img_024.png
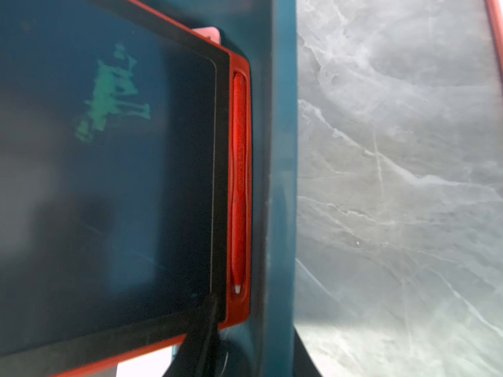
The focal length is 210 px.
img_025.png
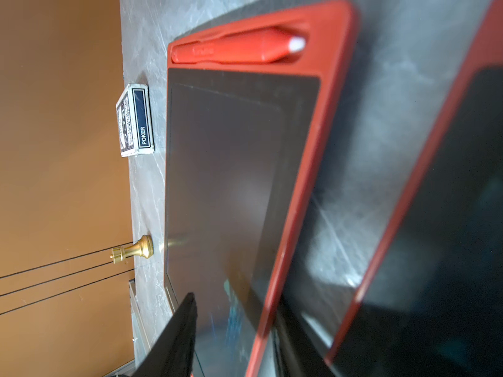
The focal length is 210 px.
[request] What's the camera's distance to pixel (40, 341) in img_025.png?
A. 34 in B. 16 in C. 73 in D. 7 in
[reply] B
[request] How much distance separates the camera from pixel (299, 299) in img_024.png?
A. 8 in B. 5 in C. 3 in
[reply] B
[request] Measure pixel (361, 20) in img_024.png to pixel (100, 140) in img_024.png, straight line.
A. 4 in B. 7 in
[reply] B
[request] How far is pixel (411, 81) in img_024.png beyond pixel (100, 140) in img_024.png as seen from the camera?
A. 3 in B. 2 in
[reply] B
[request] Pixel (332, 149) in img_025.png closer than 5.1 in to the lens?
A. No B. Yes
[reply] B
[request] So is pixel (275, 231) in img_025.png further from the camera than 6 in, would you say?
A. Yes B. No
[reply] B
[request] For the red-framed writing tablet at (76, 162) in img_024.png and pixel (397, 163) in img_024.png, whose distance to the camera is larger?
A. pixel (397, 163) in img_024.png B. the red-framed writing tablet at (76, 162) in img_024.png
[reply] A
